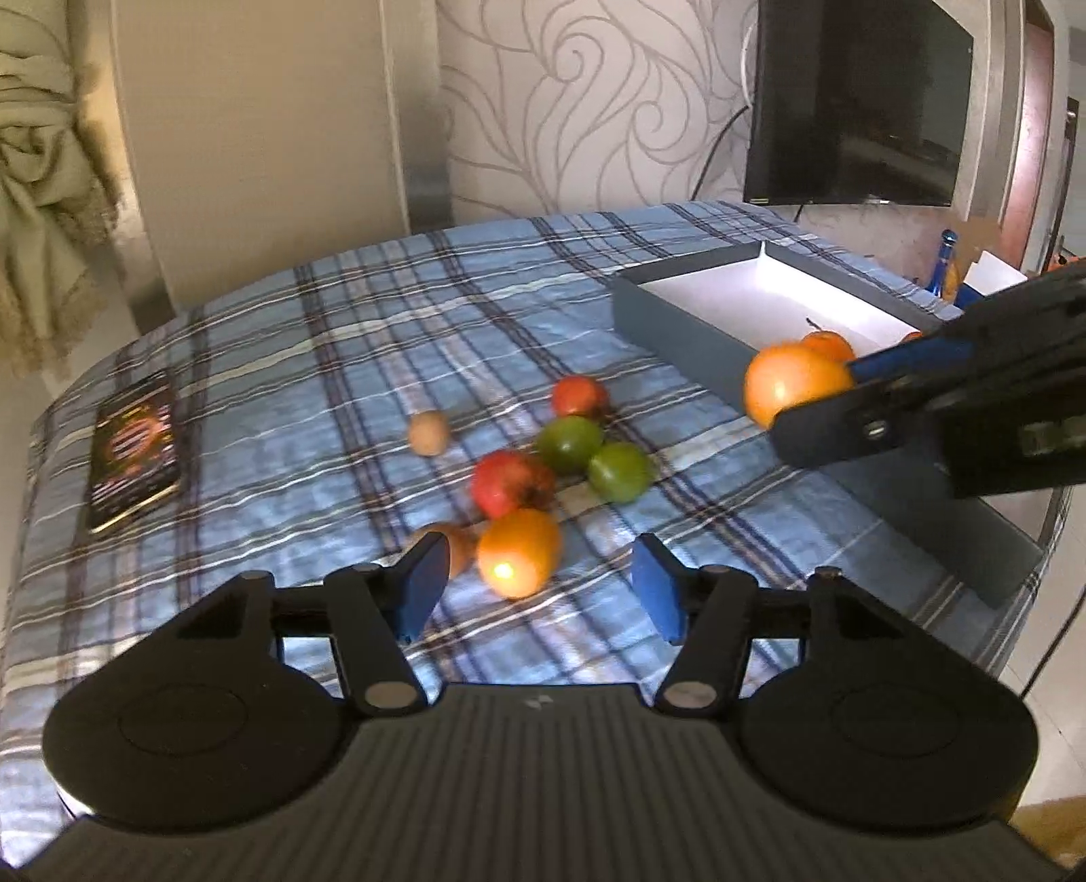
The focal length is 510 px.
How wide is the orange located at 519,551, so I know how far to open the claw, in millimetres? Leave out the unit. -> 35
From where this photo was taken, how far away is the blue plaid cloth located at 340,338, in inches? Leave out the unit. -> 14.2
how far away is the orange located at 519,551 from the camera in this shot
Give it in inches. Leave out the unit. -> 7.3
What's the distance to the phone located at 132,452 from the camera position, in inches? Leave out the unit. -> 10.1
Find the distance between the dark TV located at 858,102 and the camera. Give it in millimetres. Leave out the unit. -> 658
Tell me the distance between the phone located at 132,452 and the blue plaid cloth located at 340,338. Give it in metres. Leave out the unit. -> 0.180
